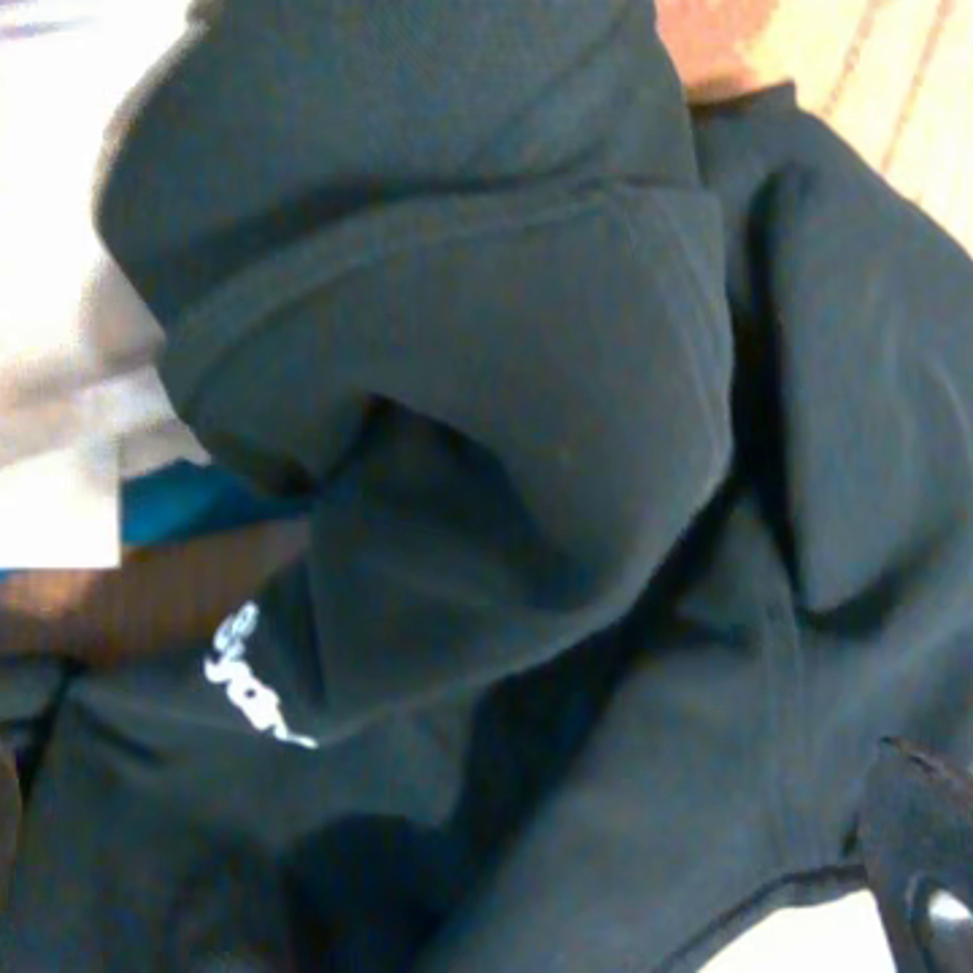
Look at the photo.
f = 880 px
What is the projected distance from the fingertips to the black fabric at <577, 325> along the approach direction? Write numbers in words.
Eight centimetres.
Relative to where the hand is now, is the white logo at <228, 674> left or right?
Left.
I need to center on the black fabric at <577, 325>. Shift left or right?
Right.
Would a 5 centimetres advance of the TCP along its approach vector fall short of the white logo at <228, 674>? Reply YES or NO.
YES.
